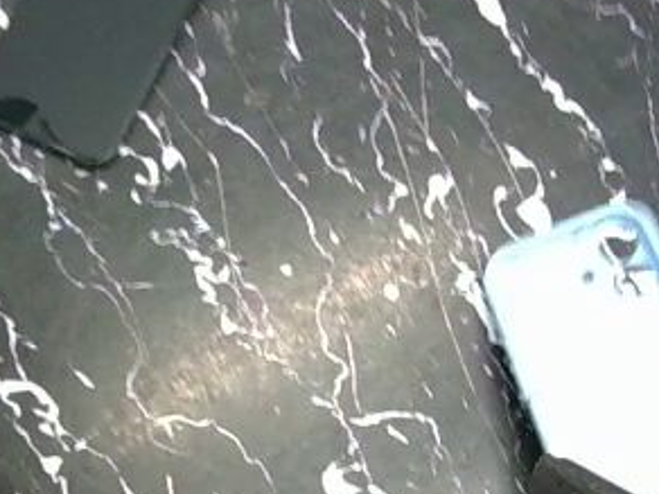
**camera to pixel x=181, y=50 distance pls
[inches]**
16.7

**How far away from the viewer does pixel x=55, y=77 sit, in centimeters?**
40.8

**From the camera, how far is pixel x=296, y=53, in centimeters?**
43.3

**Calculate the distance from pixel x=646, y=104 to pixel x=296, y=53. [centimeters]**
17.3

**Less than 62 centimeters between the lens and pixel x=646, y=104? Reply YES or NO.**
YES

